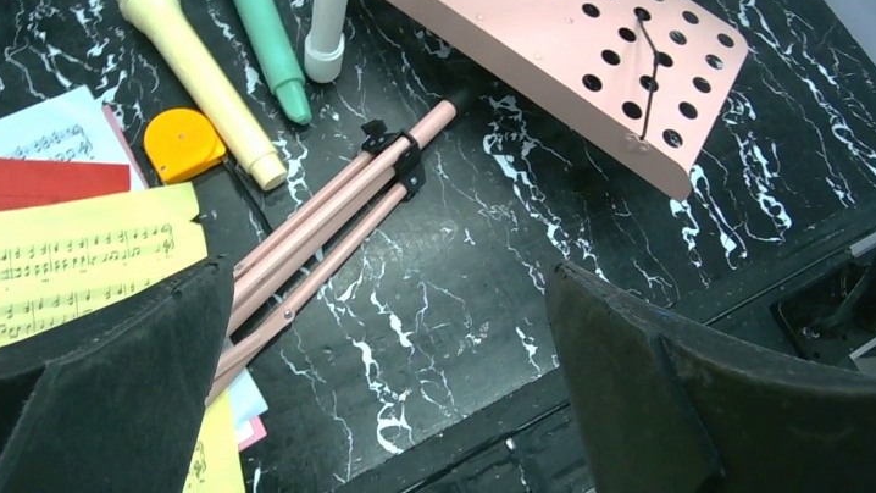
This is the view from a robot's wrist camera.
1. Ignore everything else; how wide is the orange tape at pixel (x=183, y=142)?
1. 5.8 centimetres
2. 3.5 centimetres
1
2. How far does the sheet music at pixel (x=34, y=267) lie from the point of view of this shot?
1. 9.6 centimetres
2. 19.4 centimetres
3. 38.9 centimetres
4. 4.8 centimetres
3
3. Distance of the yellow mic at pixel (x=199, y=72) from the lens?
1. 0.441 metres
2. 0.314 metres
1
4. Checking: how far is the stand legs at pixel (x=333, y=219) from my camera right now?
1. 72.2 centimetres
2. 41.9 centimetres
2
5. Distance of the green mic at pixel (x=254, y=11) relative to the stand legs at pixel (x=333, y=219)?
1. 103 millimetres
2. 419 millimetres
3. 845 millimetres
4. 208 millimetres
4
